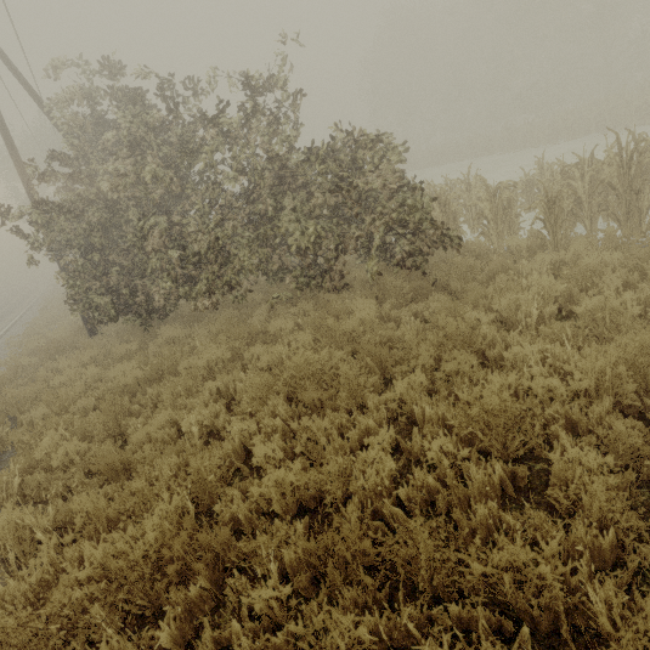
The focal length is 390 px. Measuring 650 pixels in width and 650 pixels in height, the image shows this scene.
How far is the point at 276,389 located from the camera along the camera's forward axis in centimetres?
579

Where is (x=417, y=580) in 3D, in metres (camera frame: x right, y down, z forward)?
(0.65, 1.80, 2.93)

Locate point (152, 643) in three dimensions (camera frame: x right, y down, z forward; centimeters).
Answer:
(-128, 233, 293)

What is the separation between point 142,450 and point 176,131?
23.1ft

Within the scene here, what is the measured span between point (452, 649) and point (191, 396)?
482 centimetres

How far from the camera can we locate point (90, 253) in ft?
32.5

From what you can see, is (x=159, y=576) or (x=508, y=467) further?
(x=508, y=467)

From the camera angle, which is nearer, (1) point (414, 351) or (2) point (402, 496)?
(2) point (402, 496)

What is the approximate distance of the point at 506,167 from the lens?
2366 centimetres

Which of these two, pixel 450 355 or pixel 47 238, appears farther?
pixel 47 238

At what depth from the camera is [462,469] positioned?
3.87 metres

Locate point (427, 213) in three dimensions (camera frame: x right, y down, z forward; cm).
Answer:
(190, -212, 731)

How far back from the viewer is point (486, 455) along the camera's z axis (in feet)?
12.9

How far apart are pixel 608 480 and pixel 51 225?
11.3 m

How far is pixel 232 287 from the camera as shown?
8.53 metres

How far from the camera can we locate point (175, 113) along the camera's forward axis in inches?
330

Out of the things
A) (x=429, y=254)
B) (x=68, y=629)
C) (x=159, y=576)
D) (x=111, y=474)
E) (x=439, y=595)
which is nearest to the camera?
(x=439, y=595)

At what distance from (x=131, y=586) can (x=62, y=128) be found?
12.1 metres

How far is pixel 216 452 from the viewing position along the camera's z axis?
4.37 metres

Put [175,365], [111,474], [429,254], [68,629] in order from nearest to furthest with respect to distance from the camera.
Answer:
[68,629] → [111,474] → [175,365] → [429,254]

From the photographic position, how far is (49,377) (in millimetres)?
9120
